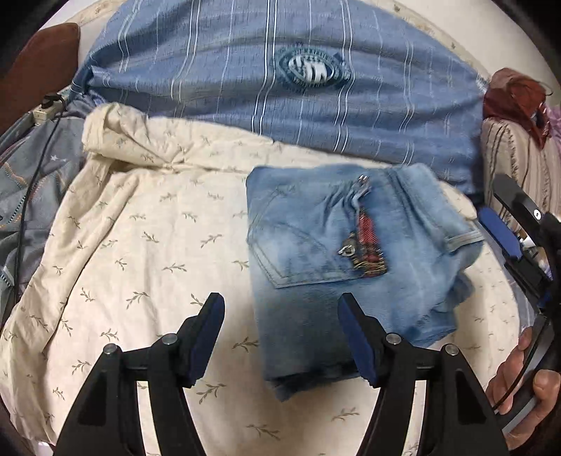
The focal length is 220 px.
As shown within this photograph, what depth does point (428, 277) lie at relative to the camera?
0.133 meters

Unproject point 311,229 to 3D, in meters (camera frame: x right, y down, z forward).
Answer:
(0.025, -0.009, 0.168)

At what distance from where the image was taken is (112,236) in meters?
0.208

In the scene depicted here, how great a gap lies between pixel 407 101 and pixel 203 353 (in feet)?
1.776

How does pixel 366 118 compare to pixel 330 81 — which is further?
pixel 366 118

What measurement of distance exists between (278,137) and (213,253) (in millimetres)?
260

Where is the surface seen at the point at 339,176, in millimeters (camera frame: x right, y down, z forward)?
(60, -65, 204)

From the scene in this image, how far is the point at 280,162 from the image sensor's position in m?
0.337

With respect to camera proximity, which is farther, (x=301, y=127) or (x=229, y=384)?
(x=301, y=127)

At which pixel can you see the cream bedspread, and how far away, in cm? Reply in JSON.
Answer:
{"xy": [147, 225], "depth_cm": 22.4}

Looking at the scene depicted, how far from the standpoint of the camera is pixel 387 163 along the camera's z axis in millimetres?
387

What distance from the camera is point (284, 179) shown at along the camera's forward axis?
210mm

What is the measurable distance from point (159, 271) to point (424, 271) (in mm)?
235

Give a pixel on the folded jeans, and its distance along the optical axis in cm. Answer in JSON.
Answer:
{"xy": [337, 260], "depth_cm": 15.0}

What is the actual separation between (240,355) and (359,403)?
4.43 inches

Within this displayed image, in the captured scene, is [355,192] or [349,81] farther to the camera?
[349,81]

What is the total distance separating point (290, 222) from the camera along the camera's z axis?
175mm

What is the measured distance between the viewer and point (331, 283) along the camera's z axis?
14.2 centimetres

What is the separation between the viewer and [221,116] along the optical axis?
334mm
